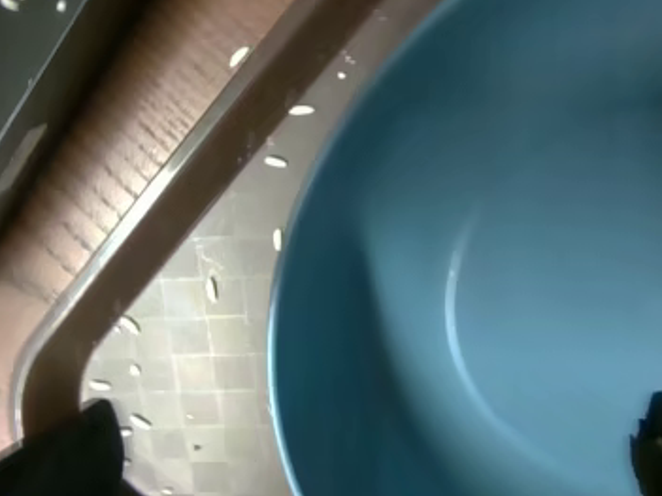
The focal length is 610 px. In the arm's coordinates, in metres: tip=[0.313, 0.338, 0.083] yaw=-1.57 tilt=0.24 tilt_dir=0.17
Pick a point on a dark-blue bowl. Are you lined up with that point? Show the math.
Dark-blue bowl: pixel (642, 198)
Where the gripper would land: (382, 302)
Error right in the picture: about 0.072 m
Error up in the picture: about 0.028 m
Picture right, in the arm's axes = (cos(yaw), sin(yaw)) = (cos(-1.57), sin(-1.57)) = (0.001, -1.000)
Picture up, in the arm's axes = (-sin(yaw), cos(yaw)) = (1.000, 0.001)
Move = error right * picture right + error up * picture up = 0.072 * (0.001, -1.000) + 0.028 * (1.000, 0.001) = (0.028, -0.072) m
New position = tip + move = (0.313, 0.338) + (0.028, -0.072) = (0.341, 0.266) m
Distance to move = sqrt(0.028^2 + (-0.072)^2) = 0.077 m
Lined up (within 0.02 m)? 0.077 >= 0.02, so no
